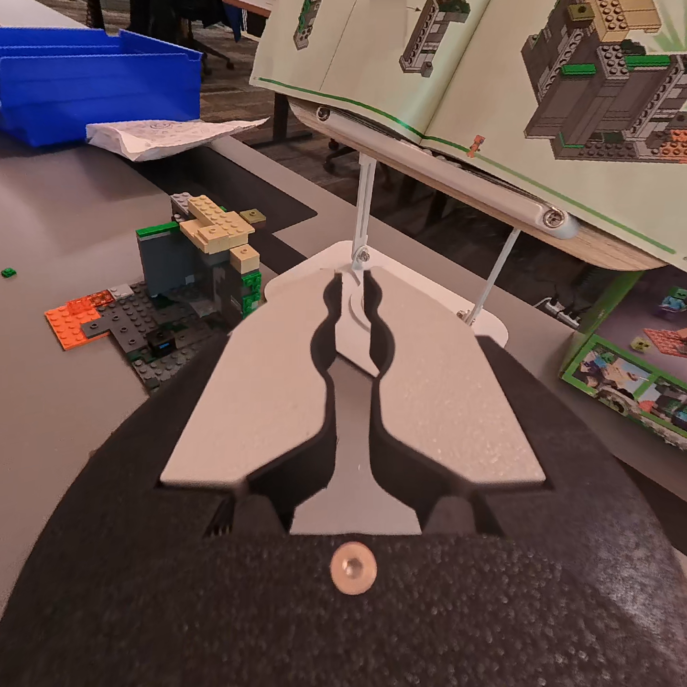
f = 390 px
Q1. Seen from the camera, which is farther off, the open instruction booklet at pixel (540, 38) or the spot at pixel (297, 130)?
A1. The spot at pixel (297, 130).

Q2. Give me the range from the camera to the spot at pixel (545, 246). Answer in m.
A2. 2.011 metres.

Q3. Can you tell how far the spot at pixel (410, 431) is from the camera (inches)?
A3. 2.9 inches.

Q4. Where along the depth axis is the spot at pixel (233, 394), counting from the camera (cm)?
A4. 8.2 centimetres.

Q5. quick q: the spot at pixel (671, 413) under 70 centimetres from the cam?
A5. Yes.

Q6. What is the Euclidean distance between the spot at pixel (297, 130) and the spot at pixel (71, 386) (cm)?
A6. 283.1 centimetres.

